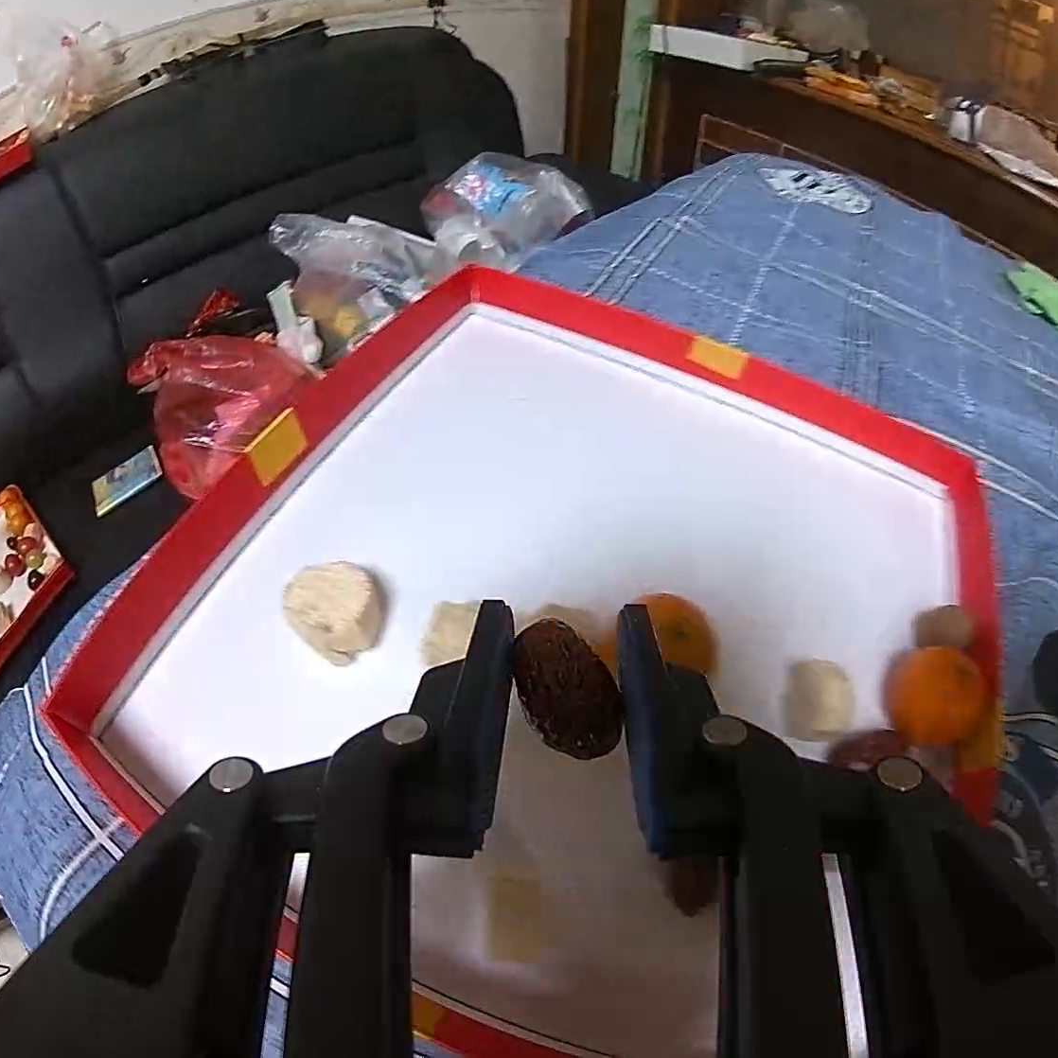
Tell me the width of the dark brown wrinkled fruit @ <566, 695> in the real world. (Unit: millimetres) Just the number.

18

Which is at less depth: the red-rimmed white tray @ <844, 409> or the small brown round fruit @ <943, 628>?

small brown round fruit

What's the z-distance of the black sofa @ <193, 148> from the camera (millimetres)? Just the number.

635

